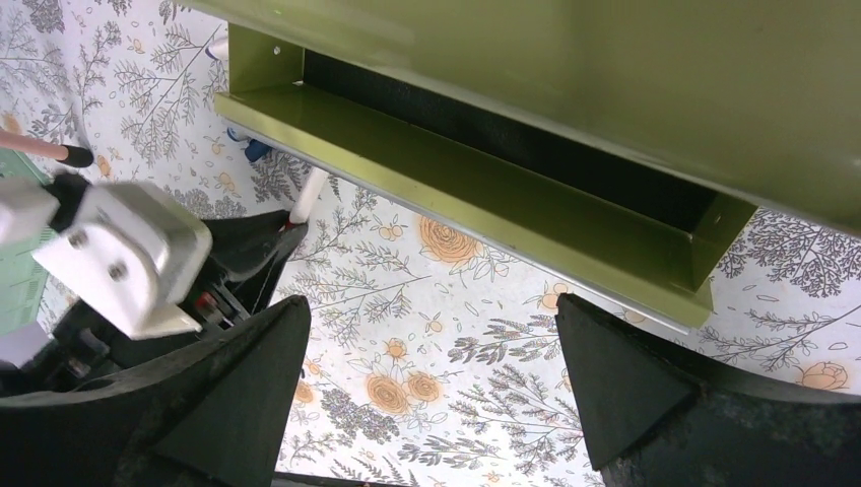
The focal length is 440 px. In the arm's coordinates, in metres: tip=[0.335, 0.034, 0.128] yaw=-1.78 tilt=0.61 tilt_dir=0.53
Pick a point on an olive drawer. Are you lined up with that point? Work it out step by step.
Olive drawer: pixel (457, 171)
Spot straight below the gripper: (483, 245)
Error right in the image ≈ -0.023 m
Error up in the image ≈ 0.025 m
Image right, in the arm's axes = (cos(yaw), sin(yaw)) = (cos(-1.78), sin(-1.78)) = (-0.208, -0.978)
Image up, in the arm's axes = (-sin(yaw), cos(yaw)) = (0.978, -0.208)
Move = error right × image right + error up × image up = -0.023 × (-0.208, -0.978) + 0.025 × (0.978, -0.208) = (0.029, 0.017) m
New position = tip + move = (0.335, 0.034) + (0.029, 0.017) = (0.364, 0.051) m
Length of the move = √(0.029² + 0.017²) = 0.034 m
Lined up (within 0.02 m)? 0.034 ≥ 0.02, so no
